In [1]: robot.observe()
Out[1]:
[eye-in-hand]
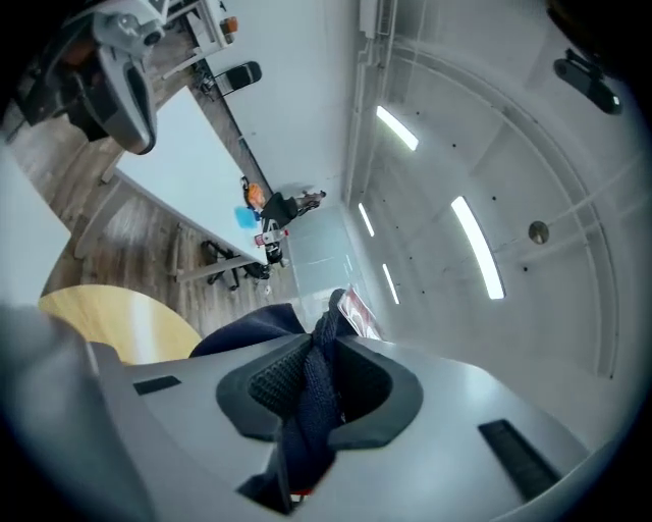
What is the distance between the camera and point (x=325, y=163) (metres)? around 4.39 metres
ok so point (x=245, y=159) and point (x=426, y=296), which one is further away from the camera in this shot point (x=426, y=296)
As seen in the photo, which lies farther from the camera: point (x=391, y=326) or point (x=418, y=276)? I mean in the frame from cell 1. point (x=391, y=326)
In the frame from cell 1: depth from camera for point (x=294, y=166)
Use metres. around 4.25 metres
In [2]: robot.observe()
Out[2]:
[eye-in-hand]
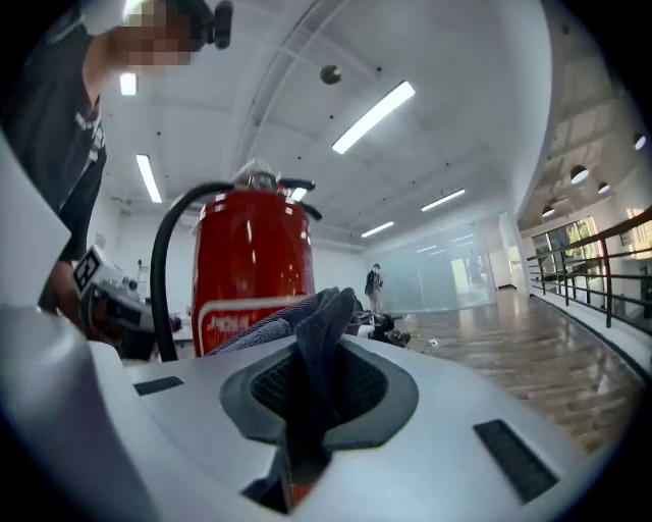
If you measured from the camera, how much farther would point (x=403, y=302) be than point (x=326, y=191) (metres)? around 0.96 metres
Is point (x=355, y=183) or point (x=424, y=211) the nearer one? point (x=355, y=183)
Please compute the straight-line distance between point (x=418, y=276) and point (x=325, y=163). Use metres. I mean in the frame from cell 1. around 4.52 metres
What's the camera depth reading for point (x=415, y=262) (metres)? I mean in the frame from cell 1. around 4.24 metres
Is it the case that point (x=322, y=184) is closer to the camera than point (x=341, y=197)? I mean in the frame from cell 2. yes
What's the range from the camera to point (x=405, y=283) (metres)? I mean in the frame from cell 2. around 5.06 metres
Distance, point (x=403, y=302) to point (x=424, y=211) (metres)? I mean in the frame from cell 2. around 3.28 metres
